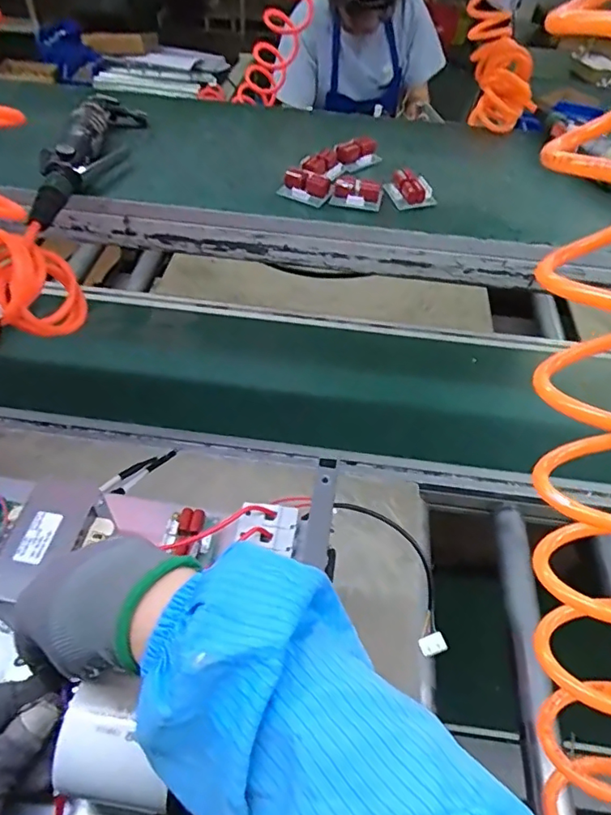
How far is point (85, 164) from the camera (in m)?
0.597
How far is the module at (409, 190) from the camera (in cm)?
61.2
